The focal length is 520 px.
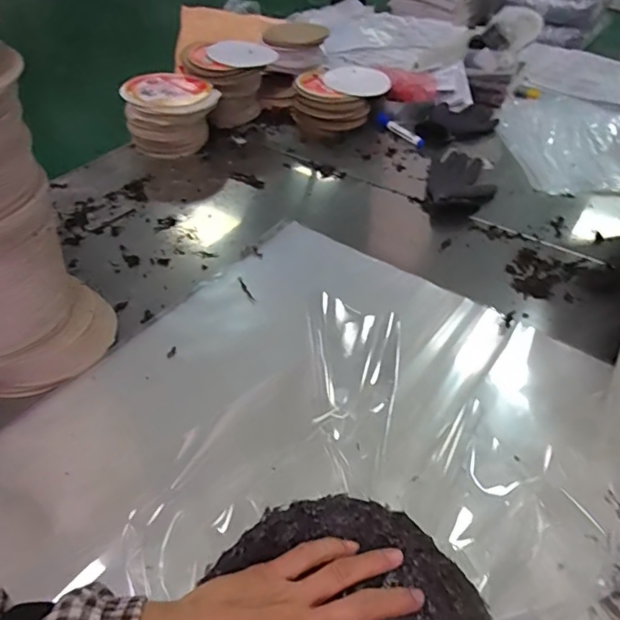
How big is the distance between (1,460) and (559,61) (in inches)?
59.35

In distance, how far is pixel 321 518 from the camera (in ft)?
1.20

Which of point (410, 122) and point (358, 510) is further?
point (410, 122)

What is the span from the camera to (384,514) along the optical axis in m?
0.38

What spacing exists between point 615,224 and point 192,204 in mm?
690

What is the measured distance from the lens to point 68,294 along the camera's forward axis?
1.834 ft

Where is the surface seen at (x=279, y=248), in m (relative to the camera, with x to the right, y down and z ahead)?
(-0.045, -0.090, 0.761)

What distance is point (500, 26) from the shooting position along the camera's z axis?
112.7cm

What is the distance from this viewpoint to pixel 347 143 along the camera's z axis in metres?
1.02

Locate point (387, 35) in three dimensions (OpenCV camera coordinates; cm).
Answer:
(21.3, -76.0, 145.2)

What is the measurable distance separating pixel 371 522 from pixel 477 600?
0.273 ft

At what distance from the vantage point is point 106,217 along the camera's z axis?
0.81 metres

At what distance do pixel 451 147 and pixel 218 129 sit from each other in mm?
454

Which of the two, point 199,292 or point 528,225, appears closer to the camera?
point 199,292

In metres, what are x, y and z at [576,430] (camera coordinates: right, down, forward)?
(0.257, 0.116, 0.505)

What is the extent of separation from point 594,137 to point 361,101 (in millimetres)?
481

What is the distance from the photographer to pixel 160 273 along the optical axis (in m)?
0.74

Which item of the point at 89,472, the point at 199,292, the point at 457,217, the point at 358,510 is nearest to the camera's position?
the point at 358,510

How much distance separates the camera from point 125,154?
0.93 meters

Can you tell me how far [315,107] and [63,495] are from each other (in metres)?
0.84

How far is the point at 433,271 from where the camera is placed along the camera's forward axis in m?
0.78

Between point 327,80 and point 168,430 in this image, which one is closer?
point 168,430

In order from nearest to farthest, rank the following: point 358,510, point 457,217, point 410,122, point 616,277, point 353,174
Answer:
point 358,510
point 616,277
point 457,217
point 353,174
point 410,122
